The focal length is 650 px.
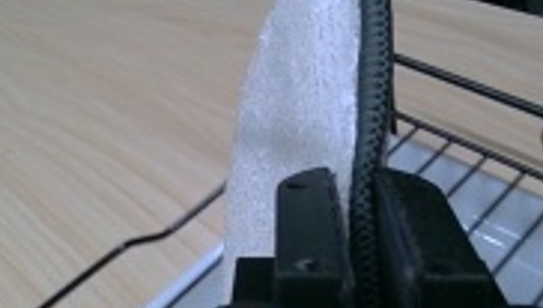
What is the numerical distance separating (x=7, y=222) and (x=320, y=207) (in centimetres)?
30.3

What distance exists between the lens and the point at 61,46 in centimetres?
48.3

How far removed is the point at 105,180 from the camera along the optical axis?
36.2cm

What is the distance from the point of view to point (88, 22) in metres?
0.50

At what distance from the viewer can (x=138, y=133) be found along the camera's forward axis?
0.39 meters

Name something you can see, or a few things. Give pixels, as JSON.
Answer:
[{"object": "wire rack", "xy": [490, 186]}]

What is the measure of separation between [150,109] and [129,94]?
0.085ft

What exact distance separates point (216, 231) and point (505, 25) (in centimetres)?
21.7

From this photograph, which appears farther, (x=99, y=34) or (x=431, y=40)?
(x=99, y=34)

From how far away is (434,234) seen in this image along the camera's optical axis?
0.08m

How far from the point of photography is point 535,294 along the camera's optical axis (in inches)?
9.03

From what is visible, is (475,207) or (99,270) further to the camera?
(99,270)

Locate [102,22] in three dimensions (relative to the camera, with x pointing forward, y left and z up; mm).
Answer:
(497, 127, 99)

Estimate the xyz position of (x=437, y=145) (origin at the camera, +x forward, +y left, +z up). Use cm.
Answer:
(32.1, -8.2, 0.4)

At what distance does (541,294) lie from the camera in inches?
9.02

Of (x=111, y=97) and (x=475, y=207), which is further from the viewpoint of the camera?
(x=111, y=97)

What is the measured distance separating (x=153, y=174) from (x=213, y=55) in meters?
0.11

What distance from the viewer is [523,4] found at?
1.49 meters
